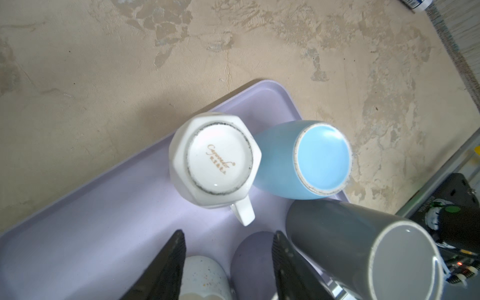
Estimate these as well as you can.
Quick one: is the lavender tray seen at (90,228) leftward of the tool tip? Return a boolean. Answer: true
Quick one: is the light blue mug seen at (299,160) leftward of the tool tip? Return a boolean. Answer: false
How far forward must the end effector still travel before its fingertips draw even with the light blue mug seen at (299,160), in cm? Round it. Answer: 5 centimeters
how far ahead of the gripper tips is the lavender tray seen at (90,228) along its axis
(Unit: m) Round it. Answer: 0.07 meters
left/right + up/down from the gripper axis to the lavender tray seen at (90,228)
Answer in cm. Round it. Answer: left by 15 centimeters, then down by 8 centimeters
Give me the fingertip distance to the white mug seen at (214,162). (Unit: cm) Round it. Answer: 5 centimeters
